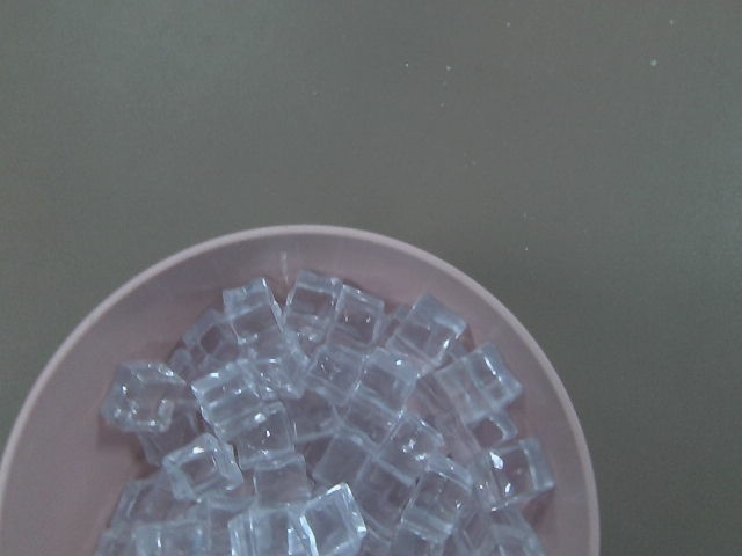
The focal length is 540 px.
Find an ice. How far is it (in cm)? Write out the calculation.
Location: (145, 393)
Edge pixels: (126, 431), (160, 363)
Size in pixels = √((160 − 126)² + (431 − 363)²) = 76 px
Actual size ≈ 3.0 cm
Depth = focal length × actual size / size in pixels = 540 × 3.0 / 76 = 21.3 cm
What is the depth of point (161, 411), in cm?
22.1
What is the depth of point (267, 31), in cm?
32.9
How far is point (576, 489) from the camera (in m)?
0.19
